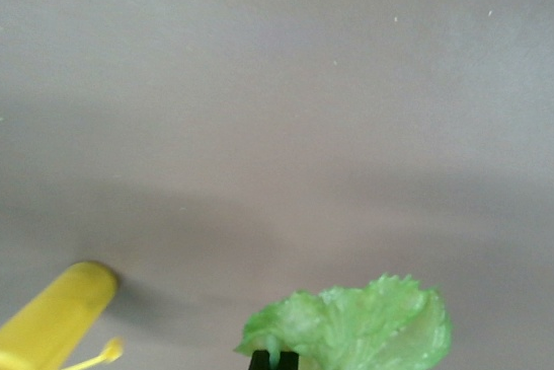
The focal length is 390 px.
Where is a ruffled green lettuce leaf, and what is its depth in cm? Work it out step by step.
Location: (372, 331)
Endpoints: (269, 305), (433, 367)
Apparent size = √((433 - 269)² + (367 - 305)²) = 175 px
Actual size ≈ 6.9 cm
Depth = focal length · actual size / apparent size = 390 · 6.9 / 175 = 15.4 cm
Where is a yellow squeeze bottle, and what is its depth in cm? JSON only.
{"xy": [28, 353], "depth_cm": 25.2}
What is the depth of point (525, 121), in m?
0.33
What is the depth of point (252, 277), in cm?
37.3
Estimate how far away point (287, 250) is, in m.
0.36
